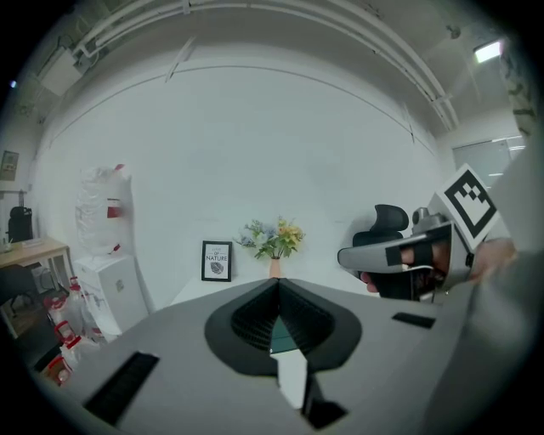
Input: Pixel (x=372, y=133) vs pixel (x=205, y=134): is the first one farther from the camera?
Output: yes
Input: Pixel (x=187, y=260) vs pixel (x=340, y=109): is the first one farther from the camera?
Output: no
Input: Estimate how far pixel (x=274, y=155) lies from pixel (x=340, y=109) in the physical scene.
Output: approx. 0.677 meters
